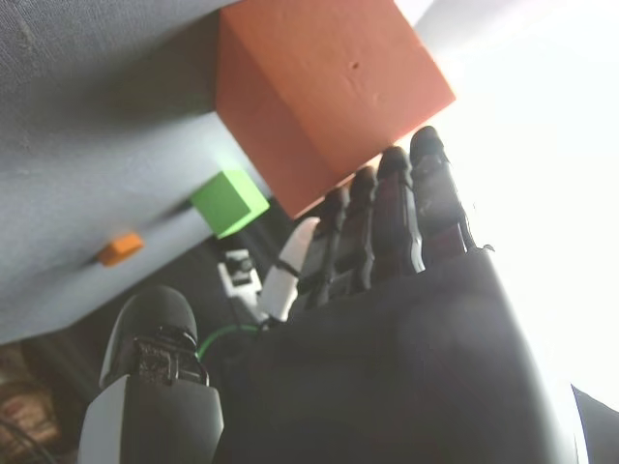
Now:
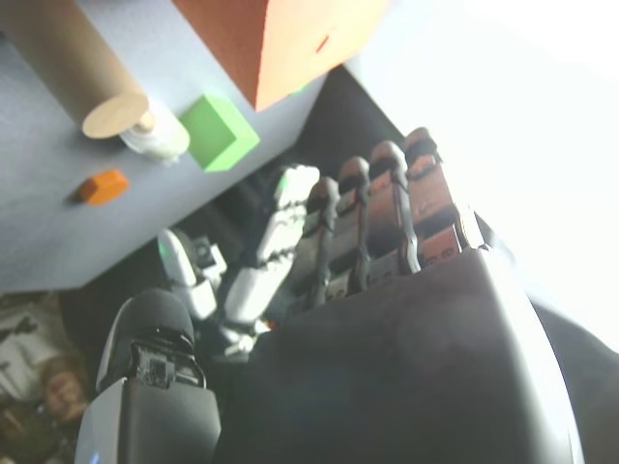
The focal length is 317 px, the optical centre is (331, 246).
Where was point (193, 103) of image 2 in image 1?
[212, 178]
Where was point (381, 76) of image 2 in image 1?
hidden
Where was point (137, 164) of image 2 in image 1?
[151, 226]
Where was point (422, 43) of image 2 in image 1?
hidden
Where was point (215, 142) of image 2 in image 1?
[230, 212]
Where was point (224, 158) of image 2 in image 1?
[237, 224]
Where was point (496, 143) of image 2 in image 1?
[474, 206]
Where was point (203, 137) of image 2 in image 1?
[219, 207]
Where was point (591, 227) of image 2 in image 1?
[556, 283]
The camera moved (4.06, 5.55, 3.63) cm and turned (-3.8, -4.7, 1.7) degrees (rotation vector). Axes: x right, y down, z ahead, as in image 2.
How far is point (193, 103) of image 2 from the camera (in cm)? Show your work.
In image 1: (212, 178)
Lens distortion: small
With the camera's turn undone = (212, 178) rotated by (3.8, 4.7, -1.7) degrees = (237, 161)
Disparity in y = 161 - 103 = 58 px
Pixels from centre = 161 - 246 = -85 px
Depth = (focal length · move down - pixels from centre · move ahead) / disparity = (317 · 5.55 - (-85) · 3.63) / 58 = (1759.35 - (-308.55)) / 58 = 2067.9 / 58 = 35.7 cm
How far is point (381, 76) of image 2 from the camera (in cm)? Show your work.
In image 1: hidden, so can't triangulate
Depth by eye ≈ 63.6 cm
